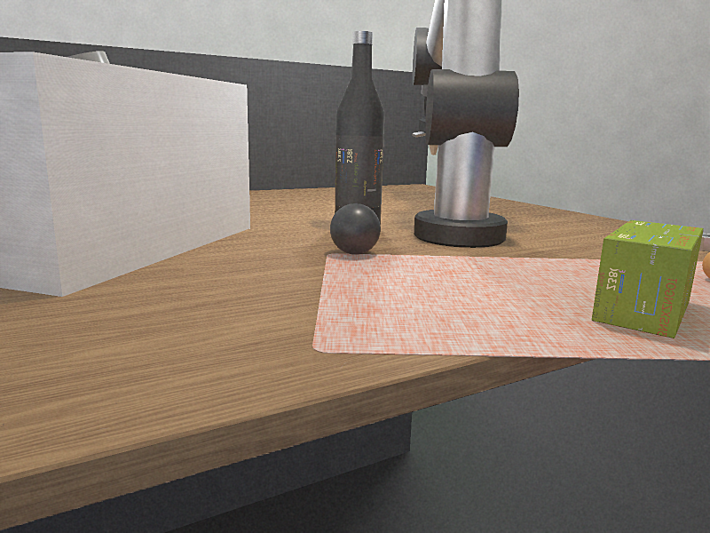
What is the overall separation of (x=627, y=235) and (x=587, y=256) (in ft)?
0.89

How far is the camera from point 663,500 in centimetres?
161.4

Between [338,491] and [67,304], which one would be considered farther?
[338,491]

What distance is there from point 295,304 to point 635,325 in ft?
1.00

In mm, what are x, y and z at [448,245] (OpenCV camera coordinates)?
(135, -30, 772)

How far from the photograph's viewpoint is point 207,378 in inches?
14.12

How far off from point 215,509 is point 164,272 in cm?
113.4

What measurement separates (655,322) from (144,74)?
57.1cm

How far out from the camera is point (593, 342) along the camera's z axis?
0.44 m

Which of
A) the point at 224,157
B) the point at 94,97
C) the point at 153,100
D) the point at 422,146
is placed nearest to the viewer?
the point at 94,97

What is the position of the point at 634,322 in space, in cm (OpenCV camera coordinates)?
(24.3, 4.9, 46.4)

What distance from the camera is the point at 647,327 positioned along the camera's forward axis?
458mm

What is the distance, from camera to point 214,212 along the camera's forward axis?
0.76 meters

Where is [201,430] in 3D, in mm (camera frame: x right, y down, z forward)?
(-86, 92, 301)

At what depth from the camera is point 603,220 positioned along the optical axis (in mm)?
1027

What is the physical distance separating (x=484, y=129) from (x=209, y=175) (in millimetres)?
387

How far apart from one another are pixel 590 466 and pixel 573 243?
4.143 ft

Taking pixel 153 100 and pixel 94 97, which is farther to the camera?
pixel 153 100

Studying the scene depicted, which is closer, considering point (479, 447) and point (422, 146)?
point (422, 146)

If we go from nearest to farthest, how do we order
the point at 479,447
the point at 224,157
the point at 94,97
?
1. the point at 94,97
2. the point at 224,157
3. the point at 479,447

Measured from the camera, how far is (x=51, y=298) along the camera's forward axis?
506 millimetres

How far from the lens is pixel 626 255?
0.46 m

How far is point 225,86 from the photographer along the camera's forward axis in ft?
2.47
